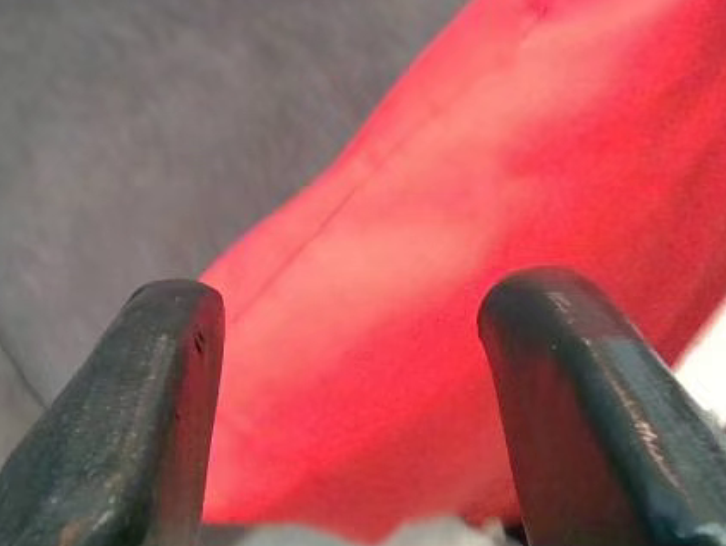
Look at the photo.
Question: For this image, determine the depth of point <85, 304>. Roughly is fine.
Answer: 0.38 meters

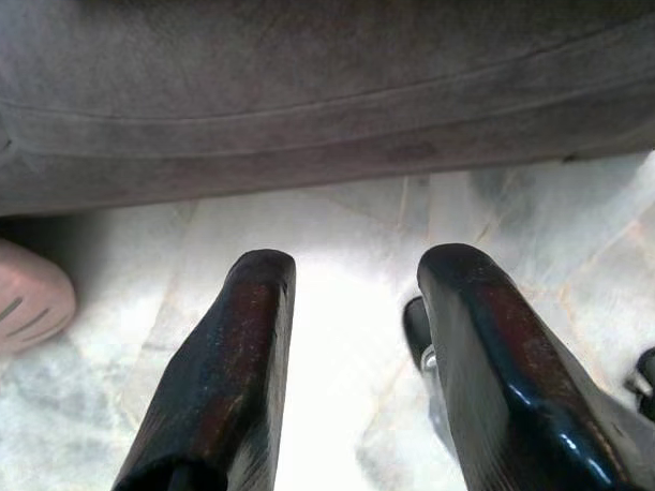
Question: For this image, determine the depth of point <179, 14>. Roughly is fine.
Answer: 0.26 meters

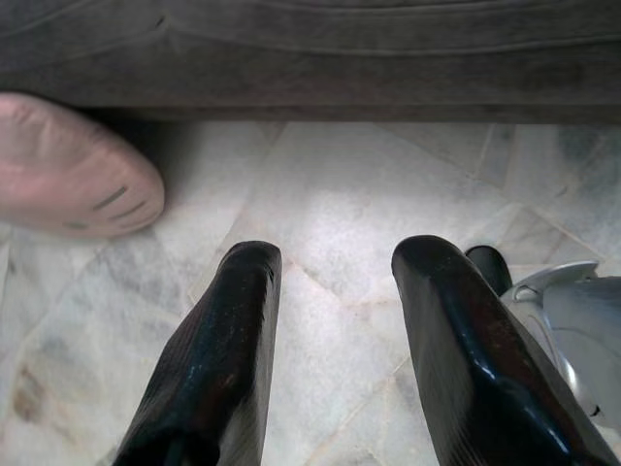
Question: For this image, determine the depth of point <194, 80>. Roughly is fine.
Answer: 0.39 meters

